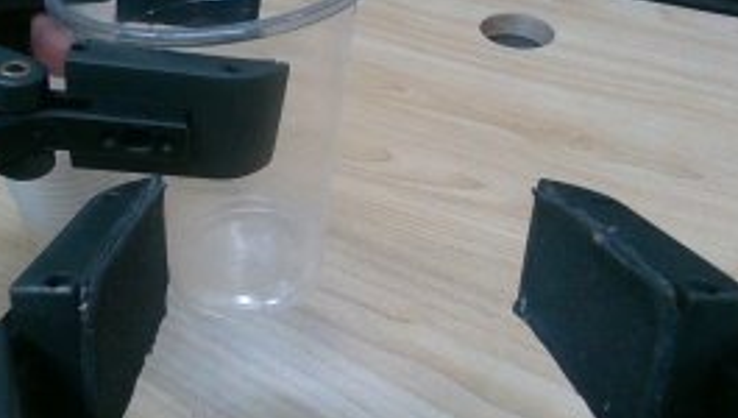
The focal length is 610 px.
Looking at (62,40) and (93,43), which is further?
(62,40)

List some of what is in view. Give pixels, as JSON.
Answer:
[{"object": "cup", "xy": [313, 137]}]

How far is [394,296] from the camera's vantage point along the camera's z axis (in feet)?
0.873

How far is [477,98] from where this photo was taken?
375 mm

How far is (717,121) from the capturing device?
1.211ft

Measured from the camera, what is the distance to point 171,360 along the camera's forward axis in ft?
0.773

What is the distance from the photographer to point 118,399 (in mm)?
80

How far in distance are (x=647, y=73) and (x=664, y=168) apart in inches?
3.68

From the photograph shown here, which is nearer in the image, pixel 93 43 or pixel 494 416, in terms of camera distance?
pixel 93 43

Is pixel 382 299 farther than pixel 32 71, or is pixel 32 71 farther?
pixel 382 299

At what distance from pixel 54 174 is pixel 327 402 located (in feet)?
0.494

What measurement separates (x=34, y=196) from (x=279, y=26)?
0.192 metres

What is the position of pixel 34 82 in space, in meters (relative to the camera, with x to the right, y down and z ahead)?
(-0.055, -0.021, 0.094)

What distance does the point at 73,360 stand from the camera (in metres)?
0.070

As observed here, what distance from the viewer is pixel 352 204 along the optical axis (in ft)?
1.000

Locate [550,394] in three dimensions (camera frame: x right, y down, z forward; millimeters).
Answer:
(67, 69, 240)

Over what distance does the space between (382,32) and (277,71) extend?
33.4 cm

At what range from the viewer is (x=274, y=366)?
0.238 metres
